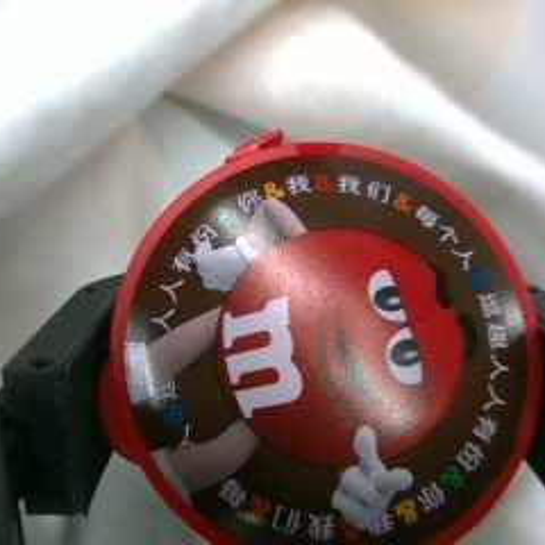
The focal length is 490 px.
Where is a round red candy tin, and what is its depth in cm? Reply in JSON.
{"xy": [321, 380], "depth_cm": 7.6}
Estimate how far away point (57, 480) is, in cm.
6.9
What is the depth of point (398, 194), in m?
0.081
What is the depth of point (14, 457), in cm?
6.8
